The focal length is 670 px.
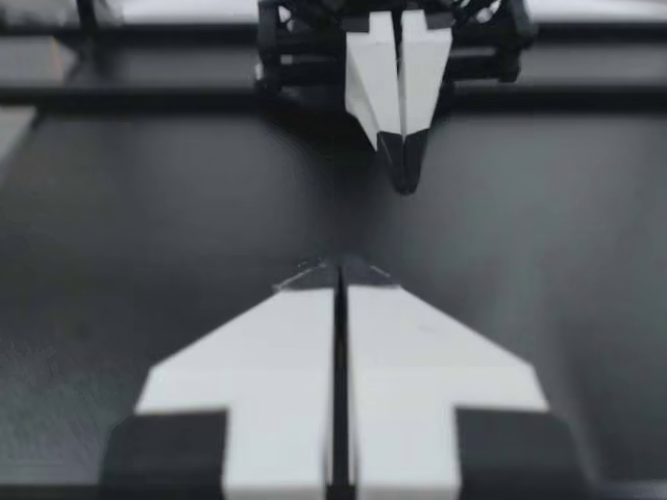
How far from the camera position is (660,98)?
0.57 meters
